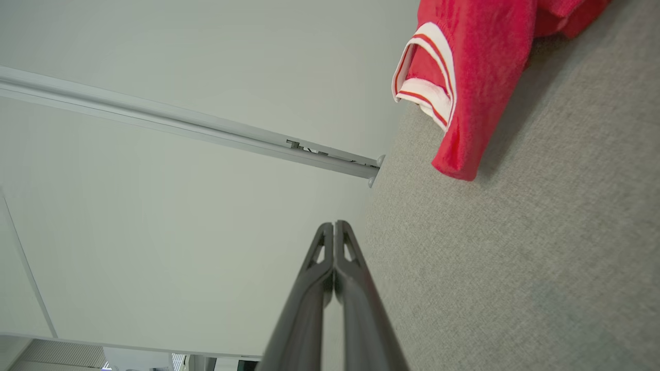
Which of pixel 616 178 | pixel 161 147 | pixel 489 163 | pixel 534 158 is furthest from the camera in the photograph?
pixel 161 147

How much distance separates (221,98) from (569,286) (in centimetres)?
57.2

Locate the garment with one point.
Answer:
[479, 66]

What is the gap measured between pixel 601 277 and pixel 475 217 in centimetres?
9.2

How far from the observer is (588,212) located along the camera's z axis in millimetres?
127

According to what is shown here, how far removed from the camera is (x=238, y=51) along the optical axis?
0.472 m

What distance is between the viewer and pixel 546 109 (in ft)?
0.537

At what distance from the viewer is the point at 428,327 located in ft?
0.733

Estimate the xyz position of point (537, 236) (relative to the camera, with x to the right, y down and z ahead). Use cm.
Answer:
(12.4, 1.8, 15.0)

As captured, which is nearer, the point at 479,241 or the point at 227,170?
the point at 479,241

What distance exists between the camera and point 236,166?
0.574m

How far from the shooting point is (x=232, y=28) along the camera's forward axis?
458 mm

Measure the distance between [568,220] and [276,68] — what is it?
1.672 feet

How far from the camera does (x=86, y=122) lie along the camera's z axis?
51.0 cm

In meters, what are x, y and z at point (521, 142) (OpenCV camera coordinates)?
(0.134, -0.045, 0.177)

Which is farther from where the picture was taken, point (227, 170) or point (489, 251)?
point (227, 170)

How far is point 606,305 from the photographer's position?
11.0 cm
